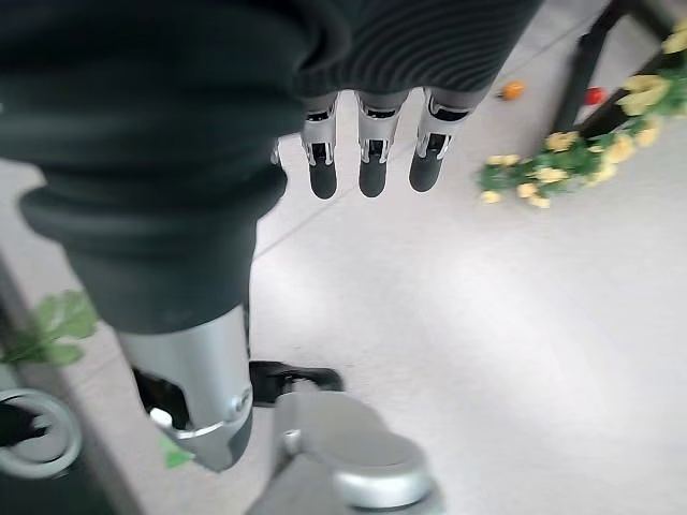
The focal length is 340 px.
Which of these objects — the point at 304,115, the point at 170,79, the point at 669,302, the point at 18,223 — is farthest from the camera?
the point at 18,223

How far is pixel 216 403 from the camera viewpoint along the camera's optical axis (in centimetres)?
7.6

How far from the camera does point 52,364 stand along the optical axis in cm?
56.4

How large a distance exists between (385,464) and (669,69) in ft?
1.537

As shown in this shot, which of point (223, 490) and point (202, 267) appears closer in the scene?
point (202, 267)

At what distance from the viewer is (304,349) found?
563 mm

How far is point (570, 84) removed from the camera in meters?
0.644

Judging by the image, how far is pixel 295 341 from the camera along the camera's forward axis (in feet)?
1.860

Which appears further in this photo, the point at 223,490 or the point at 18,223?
the point at 18,223

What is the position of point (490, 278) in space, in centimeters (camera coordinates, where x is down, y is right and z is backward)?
(0.8, 28.0, -58.0)

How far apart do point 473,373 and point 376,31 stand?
568 millimetres

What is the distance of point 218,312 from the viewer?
6.6 cm

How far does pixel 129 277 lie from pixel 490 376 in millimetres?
593

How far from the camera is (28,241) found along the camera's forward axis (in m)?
0.607

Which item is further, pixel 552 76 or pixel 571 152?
pixel 552 76

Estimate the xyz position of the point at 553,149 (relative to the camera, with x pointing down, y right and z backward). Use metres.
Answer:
(-0.193, 0.352, -0.527)

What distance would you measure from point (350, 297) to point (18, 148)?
0.545 meters

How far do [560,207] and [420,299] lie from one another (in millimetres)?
305

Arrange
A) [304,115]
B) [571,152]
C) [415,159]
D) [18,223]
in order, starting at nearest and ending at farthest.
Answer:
[304,115], [415,159], [571,152], [18,223]

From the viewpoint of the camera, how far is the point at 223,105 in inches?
1.90

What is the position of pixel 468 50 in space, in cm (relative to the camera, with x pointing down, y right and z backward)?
(-5.1, 3.2, -7.7)

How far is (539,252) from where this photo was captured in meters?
0.587

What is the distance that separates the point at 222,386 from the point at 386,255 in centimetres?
54.2
